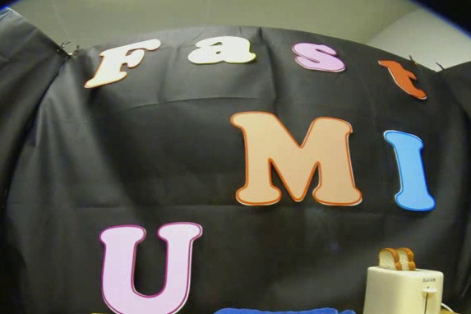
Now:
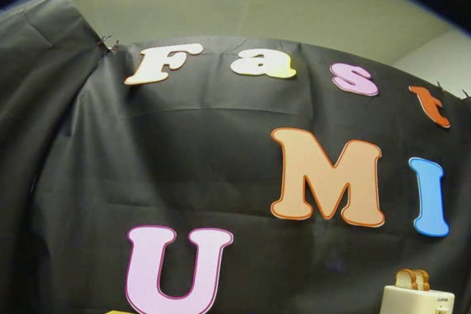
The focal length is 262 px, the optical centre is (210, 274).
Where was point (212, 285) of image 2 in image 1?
[185, 280]
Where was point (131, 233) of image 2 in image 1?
[103, 235]
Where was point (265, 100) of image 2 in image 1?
[225, 87]
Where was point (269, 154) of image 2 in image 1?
[231, 141]
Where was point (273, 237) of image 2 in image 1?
[243, 226]
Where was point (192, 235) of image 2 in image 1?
[161, 231]
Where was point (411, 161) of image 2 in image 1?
[386, 134]
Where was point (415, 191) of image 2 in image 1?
[393, 165]
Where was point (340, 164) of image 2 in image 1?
[307, 144]
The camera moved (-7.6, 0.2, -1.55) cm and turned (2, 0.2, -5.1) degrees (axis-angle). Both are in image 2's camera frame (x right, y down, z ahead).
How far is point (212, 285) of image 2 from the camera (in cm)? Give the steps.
Same point in image 1: (185, 280)
Lens distortion: small
With the camera's turn undone = (185, 280) rotated by (-2, -0.2, 5.1) degrees = (183, 287)
Disparity in x = 183 - 212 = -29 px
Pixels from centre = 183 - 210 = -27 px
Depth = (focal length * move right - pixels from centre * move ahead) / disparity = (262 * (-7.6) - (-27) * (-1.55)) / (-29) = (-1991.2 - 41.85) / (-29) = -2033.05 / (-29) = 70.1 cm
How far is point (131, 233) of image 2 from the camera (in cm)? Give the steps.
Same point in image 1: (103, 235)
Lens distortion: too large to triangulate
Estimated depth ~ 73.3 cm
